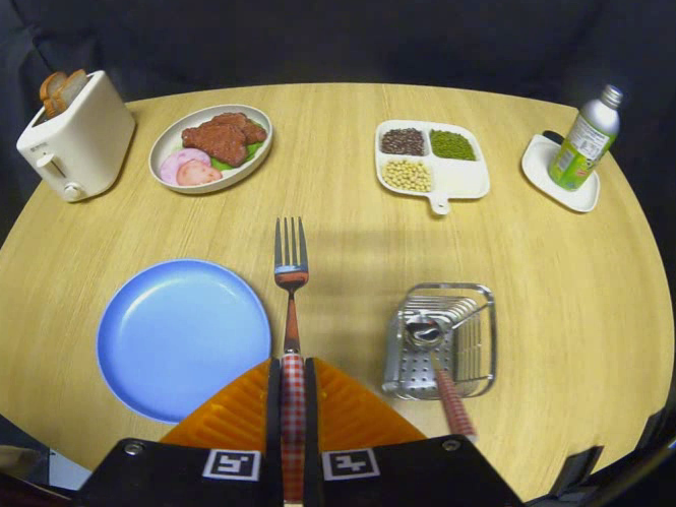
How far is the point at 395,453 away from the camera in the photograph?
70 mm

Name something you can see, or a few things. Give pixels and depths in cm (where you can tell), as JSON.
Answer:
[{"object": "counter", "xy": [569, 306], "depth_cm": 31.9}, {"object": "fork", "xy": [292, 275], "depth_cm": 20.2}, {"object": "coaster", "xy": [567, 196], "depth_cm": 39.1}, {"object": "spoon", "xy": [436, 352], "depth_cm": 30.0}, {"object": "toaster", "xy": [75, 136], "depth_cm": 32.9}, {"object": "bottle", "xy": [585, 138]}]

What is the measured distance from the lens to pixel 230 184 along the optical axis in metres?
0.416

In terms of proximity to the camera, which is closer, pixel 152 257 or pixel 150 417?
pixel 150 417

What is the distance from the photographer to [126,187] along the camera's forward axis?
17.46 inches

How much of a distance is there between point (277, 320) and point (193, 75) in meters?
0.672

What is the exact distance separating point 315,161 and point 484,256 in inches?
10.56

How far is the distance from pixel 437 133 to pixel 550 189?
0.193m

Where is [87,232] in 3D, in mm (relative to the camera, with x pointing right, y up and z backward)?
(-375, 30, -401)

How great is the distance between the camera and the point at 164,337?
1.033 ft

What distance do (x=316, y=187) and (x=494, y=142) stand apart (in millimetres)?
297

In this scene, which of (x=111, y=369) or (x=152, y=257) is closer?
(x=111, y=369)

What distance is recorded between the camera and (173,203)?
16.55 inches

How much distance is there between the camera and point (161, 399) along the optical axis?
27.8cm

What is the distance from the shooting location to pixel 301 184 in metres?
0.428

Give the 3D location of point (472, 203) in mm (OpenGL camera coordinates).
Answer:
(173, 69, -399)

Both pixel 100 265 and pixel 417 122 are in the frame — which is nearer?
pixel 100 265

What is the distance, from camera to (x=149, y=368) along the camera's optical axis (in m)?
0.295
